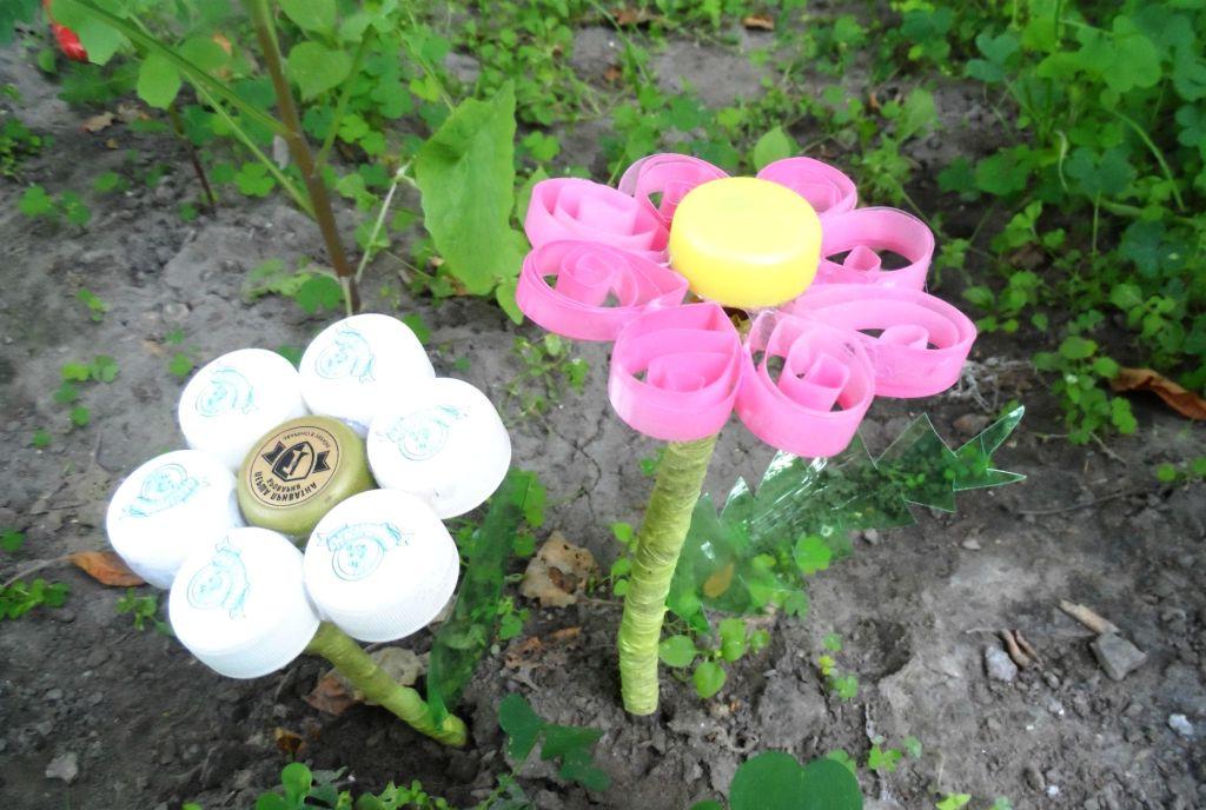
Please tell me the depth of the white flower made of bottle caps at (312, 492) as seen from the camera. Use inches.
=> 11.5 in.
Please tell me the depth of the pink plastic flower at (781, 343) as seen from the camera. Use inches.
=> 11.0 in.
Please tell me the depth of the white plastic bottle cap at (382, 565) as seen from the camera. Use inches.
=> 10.7 in.
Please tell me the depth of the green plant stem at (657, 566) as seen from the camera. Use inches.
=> 13.1 in.
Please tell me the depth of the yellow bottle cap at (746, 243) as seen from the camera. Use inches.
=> 10.5 in.
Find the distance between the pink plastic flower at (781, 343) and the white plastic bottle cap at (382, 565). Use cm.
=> 10.5 cm.
